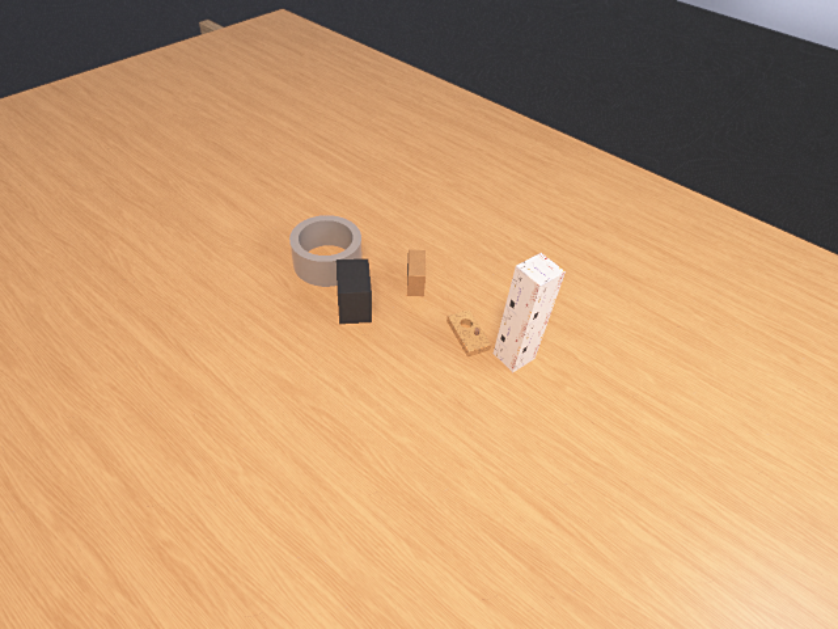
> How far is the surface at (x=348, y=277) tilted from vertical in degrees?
90°
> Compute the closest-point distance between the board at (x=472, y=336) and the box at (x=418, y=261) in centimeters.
5.4 centimeters
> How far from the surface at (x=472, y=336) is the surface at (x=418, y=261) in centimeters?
13.2 centimeters
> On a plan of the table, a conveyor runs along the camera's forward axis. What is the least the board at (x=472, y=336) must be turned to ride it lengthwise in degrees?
27°
